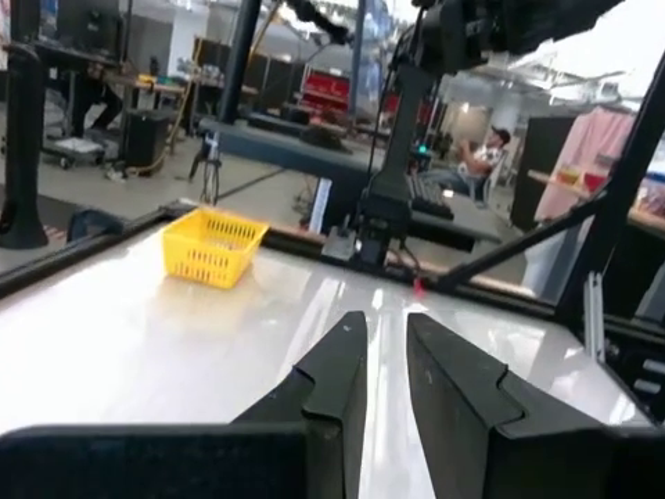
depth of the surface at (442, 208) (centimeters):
119.5
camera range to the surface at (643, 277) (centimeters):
223.5
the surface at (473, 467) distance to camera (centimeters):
6.5
